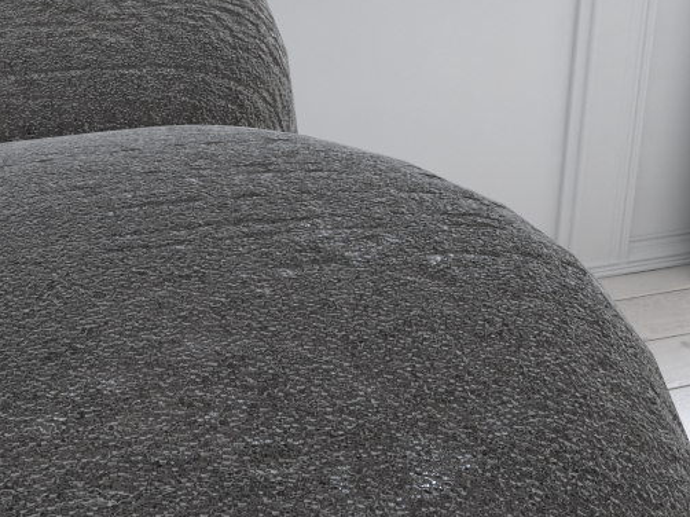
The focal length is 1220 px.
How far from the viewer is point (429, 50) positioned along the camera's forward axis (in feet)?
7.83

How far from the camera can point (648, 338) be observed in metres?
2.48

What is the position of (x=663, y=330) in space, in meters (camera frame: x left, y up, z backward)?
(-0.66, -0.15, -2.51)

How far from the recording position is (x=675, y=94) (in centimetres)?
262

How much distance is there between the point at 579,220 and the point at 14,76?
8.13 feet

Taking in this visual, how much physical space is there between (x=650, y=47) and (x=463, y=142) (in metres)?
0.44

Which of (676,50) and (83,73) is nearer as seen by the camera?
(83,73)

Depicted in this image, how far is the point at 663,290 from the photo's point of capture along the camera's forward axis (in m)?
2.67

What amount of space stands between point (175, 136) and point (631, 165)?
8.28ft

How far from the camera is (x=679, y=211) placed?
9.06 ft

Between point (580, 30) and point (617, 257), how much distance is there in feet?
1.82

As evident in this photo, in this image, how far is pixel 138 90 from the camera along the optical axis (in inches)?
9.7

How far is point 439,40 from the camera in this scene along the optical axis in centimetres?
238

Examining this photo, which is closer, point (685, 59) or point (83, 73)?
point (83, 73)

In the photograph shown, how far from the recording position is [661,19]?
2.53 meters

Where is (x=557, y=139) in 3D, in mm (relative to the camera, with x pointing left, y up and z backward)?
(-452, 253, -2571)

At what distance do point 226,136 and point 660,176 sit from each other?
2.61m

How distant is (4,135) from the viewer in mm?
231

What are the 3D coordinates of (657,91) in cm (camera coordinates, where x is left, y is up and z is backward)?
(-68, 36, -260)

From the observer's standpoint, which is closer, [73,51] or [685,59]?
[73,51]

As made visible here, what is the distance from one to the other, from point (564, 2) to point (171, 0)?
226cm
